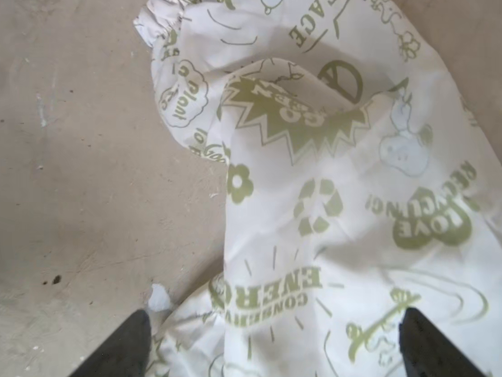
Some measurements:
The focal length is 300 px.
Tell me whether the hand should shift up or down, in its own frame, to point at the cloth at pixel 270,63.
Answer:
You'd move up.
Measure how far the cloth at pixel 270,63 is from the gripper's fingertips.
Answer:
It's 0.141 metres.
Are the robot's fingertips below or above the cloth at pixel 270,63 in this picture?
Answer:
The robot's fingertips appear below the cloth at pixel 270,63 in the picture.
